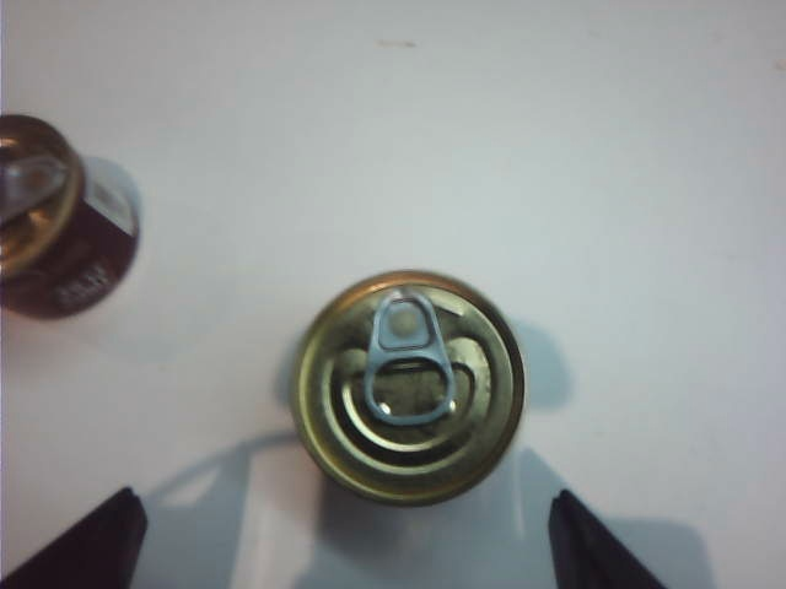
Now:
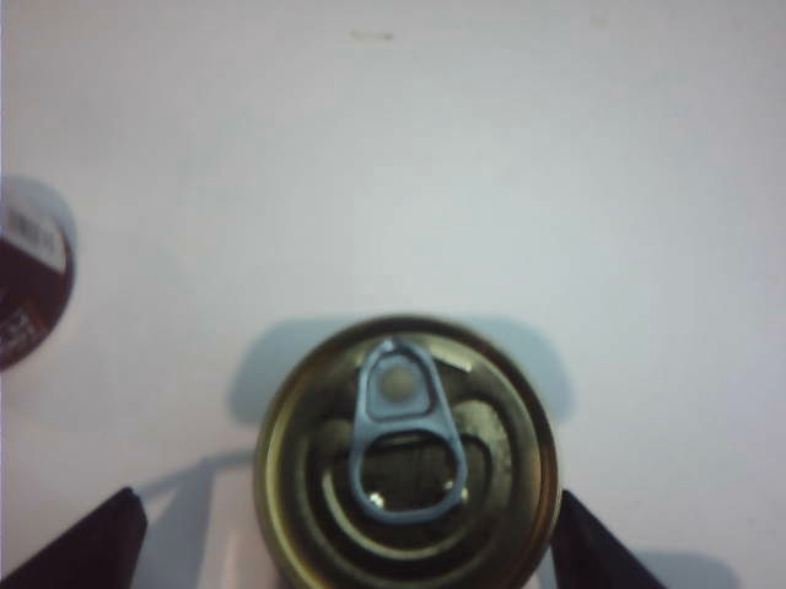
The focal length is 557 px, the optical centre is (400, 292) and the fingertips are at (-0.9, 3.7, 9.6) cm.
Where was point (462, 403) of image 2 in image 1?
[454, 339]
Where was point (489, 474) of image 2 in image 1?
[472, 391]
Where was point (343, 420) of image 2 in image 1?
[360, 349]
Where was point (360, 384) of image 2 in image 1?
[374, 322]
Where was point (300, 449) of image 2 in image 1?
[326, 369]
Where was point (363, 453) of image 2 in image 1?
[375, 373]
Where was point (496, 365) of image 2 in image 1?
[483, 311]
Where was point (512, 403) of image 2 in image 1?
[493, 339]
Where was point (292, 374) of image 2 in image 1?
[322, 312]
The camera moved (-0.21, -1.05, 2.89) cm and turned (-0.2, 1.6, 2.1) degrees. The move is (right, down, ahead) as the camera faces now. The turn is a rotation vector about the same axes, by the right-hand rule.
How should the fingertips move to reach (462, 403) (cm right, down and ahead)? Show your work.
Match in image 1: (454, 339)
Lens distortion: small
Corrected for the turn = (454, 339) rotated by (0.2, -1.6, -2.1) degrees = (440, 335)
Disparity in y = 335 - 403 = -68 px
Pixels from centre = 335 - 292 = 43 px
Depth = (focal length * move down - pixels from centre * move ahead) / disparity = (557 * (-1.05) - 43 * 2.89) / (-68) = (-584.85 - 124.27) / (-68) = -709.12 / (-68) = 10.4 cm
Right of the camera = (x - centre x) * depth / focal length = (462 - 400) * 10.4 / 557 = 1.2 cm
Down from the camera = (y - centre y) * depth / focal length = (403 - 292) * 10.4 / 557 = 2.1 cm
From the fingertips = (right, down, depth) - fingertips = (1.2, 2.1, 10.4) - (-0.9, 3.7, 9.6) = (2.1, -1.6, 0.8) cm
Between the fingers? no
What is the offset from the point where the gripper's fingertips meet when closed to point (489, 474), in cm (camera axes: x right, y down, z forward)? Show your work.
Match in image 1: (472, 391)
Lens distortion: small
Corrected for the turn = (472, 391) rotated by (0.2, -1.6, -2.1) degrees = (460, 386)
Disparity in y = 386 - 474 = -88 px
Pixels from centre = 386 - 292 = 94 px
Depth = (focal length * move down - pixels from centre * move ahead) / disparity = (557 * (-1.05) - 94 * 2.89) / (-88) = (-584.85 - 271.66) / (-88) = -856.51 / (-88) = 9.7 cm
Right of the camera = (x - centre x) * depth / focal length = (489 - 400) * 9.7 / 557 = 1.5 cm
Down from the camera = (y - centre y) * depth / focal length = (474 - 292) * 9.7 / 557 = 3.2 cm
From the fingertips = (right, down, depth) - fingertips = (1.5, 3.2, 9.7) - (-0.9, 3.7, 9.6) = (2.4, -0.5, 0.1) cm
Between the fingers? maybe
